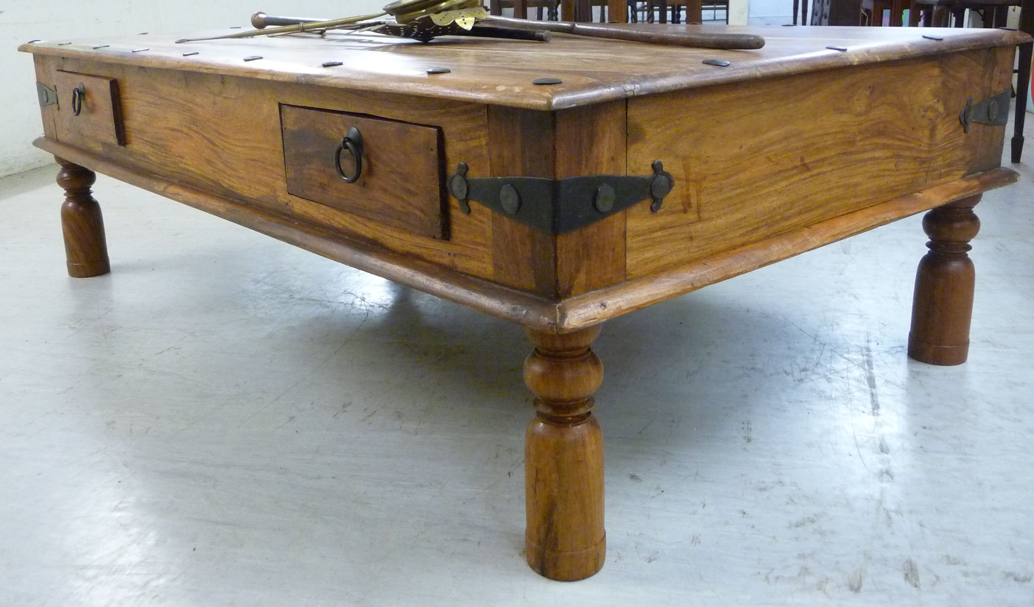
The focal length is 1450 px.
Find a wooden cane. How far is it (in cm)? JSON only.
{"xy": [638, 34], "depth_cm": 179.4}
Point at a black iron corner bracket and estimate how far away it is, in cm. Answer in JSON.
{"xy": [559, 196], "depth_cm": 130.7}
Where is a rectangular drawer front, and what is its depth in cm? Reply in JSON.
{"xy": [381, 173], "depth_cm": 148.8}
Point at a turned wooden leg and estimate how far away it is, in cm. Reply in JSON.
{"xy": [564, 458], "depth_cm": 142.9}
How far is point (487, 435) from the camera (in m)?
1.768
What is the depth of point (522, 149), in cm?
132.3
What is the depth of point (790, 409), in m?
1.813
